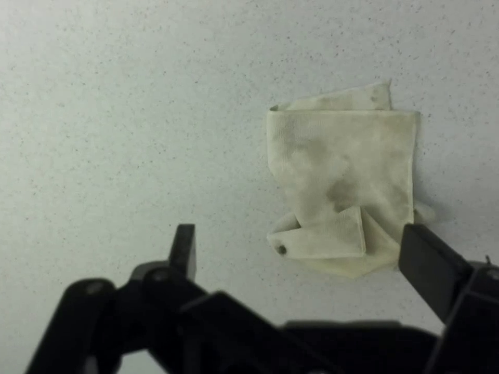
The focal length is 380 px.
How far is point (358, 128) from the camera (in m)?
0.397
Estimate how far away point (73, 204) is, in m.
0.467
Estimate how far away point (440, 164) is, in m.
0.411
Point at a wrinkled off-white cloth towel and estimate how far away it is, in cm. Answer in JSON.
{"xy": [339, 136], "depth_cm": 40.2}
